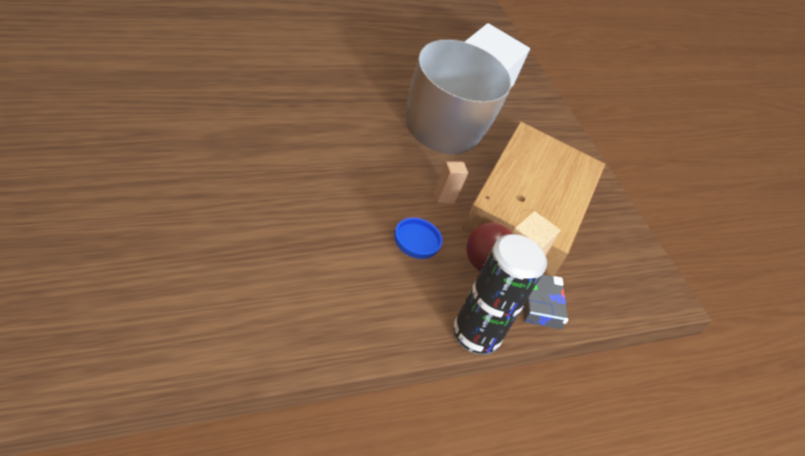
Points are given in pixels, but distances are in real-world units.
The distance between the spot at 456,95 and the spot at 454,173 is 193 mm.
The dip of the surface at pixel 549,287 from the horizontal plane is 0°.
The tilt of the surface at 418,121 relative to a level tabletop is 81°.
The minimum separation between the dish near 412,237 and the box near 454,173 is 44 mm.
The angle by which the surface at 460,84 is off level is 83°.
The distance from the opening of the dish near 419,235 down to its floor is 7 mm.
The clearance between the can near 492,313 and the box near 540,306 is 36 mm.
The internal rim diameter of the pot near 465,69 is 115 mm.
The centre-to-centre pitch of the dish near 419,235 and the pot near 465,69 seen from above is 210 mm.
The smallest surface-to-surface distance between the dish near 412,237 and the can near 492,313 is 80 mm.
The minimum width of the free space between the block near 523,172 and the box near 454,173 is 22 mm.
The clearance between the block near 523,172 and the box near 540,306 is 16 mm.
